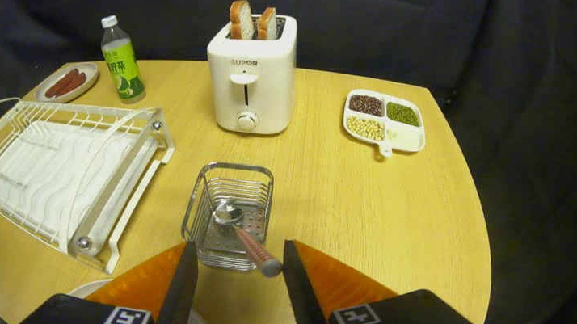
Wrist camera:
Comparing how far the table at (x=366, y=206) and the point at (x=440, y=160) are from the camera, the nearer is the table at (x=366, y=206).
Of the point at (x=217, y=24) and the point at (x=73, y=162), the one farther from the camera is the point at (x=217, y=24).
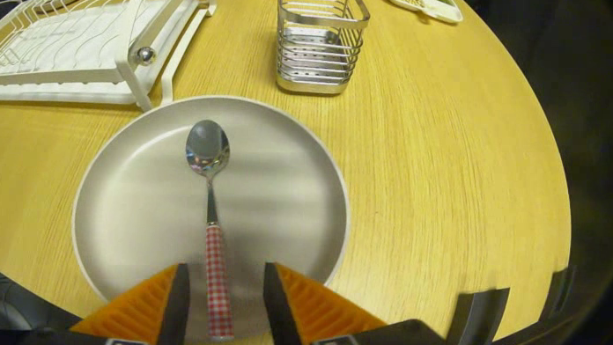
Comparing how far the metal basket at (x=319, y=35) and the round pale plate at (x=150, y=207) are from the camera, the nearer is the round pale plate.
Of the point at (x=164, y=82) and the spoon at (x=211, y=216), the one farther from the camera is the point at (x=164, y=82).
